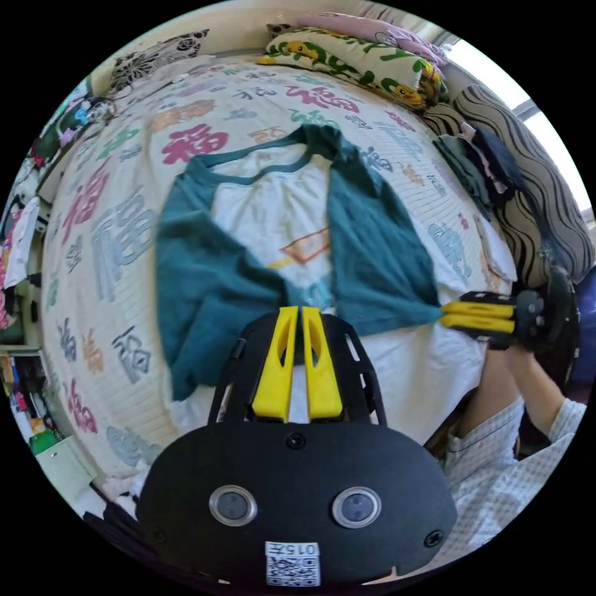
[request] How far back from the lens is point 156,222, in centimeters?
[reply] around 19 centimeters
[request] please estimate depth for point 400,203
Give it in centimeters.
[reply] around 25 centimeters
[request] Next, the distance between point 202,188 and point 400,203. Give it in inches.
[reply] around 13 inches
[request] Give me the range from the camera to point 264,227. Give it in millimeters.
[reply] around 215 millimeters
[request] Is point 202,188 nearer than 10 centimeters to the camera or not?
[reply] nope
